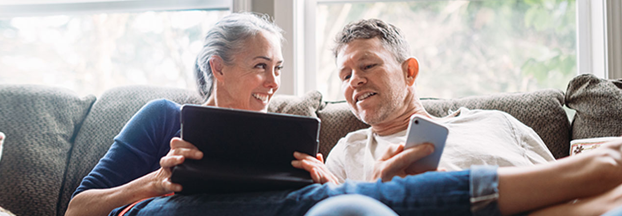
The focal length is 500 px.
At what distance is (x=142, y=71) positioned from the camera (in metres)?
2.62

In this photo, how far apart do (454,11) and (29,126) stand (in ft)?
6.29

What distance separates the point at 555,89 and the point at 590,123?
208mm

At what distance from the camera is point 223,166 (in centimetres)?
107

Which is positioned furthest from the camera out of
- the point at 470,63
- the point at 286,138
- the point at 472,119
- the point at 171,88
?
the point at 470,63

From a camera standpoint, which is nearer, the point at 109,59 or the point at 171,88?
the point at 171,88

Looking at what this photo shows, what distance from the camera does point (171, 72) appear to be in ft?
8.48

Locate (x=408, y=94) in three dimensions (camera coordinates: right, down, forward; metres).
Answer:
(0.34, -0.05, 1.74)

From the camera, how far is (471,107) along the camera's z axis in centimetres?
178

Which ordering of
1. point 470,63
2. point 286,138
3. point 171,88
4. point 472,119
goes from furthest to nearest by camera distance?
point 470,63, point 171,88, point 472,119, point 286,138

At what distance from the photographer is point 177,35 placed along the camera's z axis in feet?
8.44

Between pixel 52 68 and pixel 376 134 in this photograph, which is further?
pixel 52 68

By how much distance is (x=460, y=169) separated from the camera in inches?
55.5

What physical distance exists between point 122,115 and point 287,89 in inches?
30.2

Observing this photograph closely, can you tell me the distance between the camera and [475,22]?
7.81ft

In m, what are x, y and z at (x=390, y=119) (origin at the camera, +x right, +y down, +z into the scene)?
(0.27, 0.04, 1.68)

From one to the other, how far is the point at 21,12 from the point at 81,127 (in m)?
1.23

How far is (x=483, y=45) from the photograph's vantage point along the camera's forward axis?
7.77 ft

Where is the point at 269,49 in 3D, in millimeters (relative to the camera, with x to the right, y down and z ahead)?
(-135, -191, 1627)

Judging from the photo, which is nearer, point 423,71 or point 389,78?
point 389,78

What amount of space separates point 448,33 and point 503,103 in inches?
28.6

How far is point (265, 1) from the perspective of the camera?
2.38 metres

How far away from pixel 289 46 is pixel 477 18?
916mm
